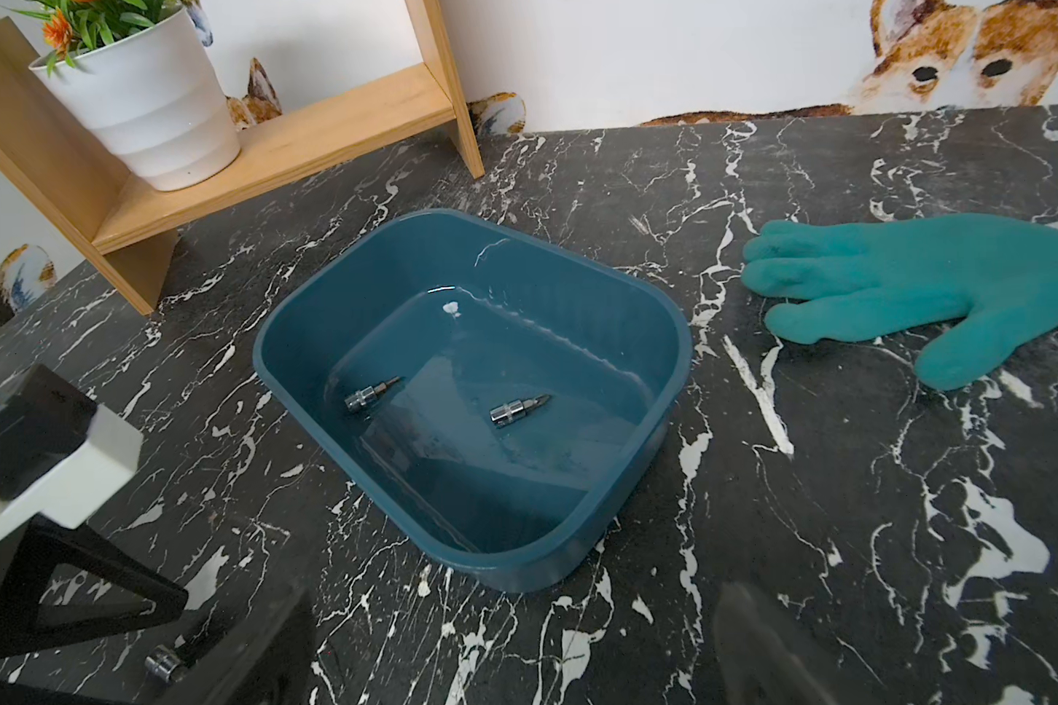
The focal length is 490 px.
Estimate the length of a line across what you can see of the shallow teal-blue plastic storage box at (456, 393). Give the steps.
Real size ≈ 17.0 cm
Endpoints: (381, 507), (555, 246)
Size in the image = √((555 - 381)² + (507 - 246)²) = 314 px
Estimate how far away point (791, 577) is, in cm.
21.6
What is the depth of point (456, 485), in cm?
28.0
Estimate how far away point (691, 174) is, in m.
0.43
